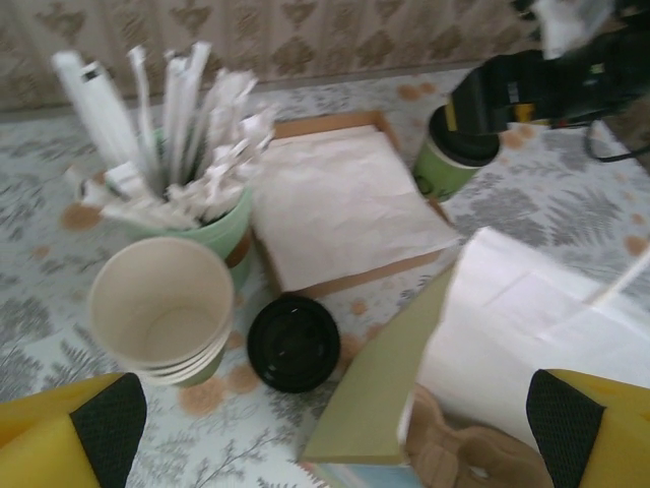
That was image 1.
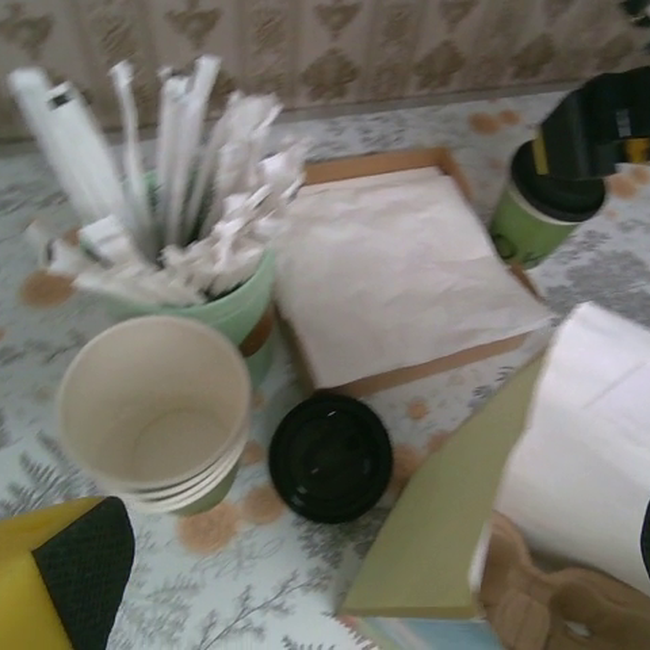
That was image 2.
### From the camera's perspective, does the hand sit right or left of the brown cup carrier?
Left.

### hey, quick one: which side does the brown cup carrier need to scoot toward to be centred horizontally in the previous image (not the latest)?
Left.

